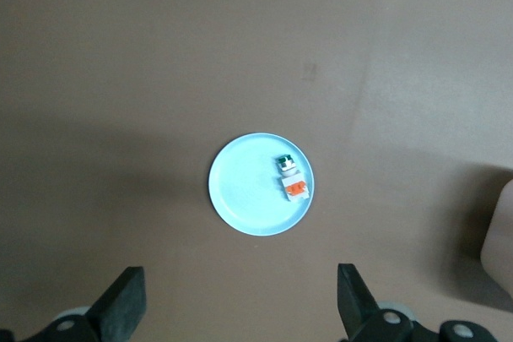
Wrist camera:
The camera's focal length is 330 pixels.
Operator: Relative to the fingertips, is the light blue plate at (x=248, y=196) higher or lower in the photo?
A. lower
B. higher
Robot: B
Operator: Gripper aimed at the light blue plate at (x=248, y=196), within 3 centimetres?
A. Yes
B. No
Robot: B
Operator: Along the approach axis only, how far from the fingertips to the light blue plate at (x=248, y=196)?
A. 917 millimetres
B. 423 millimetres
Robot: B
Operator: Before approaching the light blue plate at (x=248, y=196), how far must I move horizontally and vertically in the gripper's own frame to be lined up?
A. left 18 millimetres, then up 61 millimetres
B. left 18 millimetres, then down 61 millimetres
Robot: B
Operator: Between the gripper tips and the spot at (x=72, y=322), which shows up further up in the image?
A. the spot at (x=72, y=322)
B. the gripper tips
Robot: B
